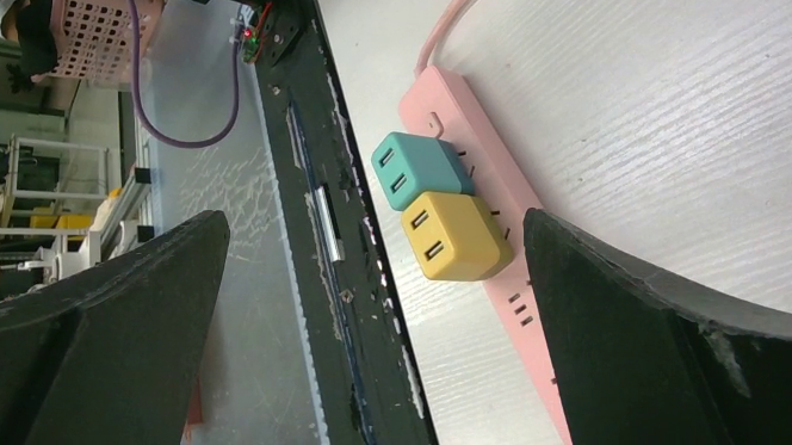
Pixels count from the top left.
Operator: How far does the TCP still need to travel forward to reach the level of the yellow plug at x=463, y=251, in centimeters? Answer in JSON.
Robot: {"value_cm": 3.7}
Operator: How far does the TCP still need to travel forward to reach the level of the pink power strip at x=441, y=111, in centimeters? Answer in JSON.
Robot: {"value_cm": 14.0}
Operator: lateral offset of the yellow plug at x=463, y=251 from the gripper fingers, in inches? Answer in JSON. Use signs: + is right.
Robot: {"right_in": 1.6}
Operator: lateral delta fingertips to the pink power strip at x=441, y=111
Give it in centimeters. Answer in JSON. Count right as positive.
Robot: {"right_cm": 4.1}
